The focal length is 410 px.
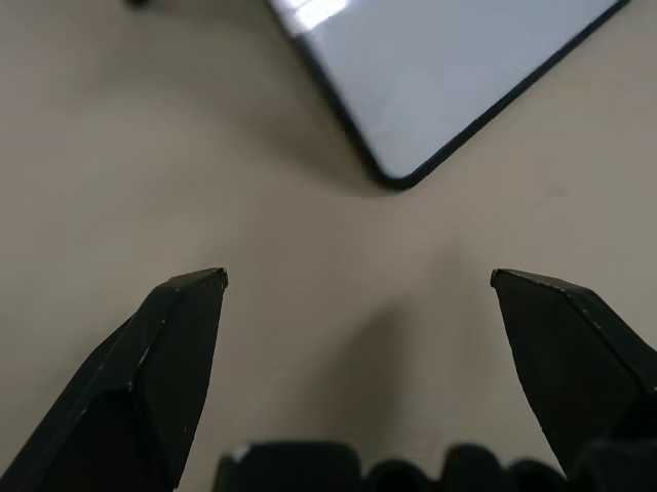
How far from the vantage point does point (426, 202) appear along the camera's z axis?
14.0 centimetres

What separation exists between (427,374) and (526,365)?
1.29 inches

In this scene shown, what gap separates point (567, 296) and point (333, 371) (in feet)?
0.217

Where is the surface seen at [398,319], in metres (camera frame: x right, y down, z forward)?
(0.021, 0.021, 0.121)

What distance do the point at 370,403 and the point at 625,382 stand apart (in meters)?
0.068

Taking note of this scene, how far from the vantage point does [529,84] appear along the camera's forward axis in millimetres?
154

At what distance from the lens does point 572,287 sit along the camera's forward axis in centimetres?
7.6

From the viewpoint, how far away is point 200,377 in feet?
0.271

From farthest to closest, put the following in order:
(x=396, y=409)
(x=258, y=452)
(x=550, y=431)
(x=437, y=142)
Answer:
(x=437, y=142) → (x=396, y=409) → (x=550, y=431) → (x=258, y=452)

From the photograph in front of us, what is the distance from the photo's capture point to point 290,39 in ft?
0.387

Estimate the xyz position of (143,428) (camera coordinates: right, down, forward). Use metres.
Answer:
(-0.028, 0.027, 0.061)

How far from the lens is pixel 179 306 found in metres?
0.072

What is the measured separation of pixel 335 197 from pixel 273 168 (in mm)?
24

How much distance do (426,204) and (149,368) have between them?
104 mm

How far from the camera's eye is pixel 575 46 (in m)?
0.162

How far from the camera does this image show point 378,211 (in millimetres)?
138

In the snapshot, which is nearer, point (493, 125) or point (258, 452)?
point (258, 452)

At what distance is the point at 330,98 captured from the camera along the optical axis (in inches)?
4.85

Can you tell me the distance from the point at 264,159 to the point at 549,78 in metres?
0.117

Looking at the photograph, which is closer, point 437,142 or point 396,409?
point 396,409

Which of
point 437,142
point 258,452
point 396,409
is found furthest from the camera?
point 437,142

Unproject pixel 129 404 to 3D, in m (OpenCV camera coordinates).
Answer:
(-0.029, 0.023, 0.059)

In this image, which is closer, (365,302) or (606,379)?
(606,379)
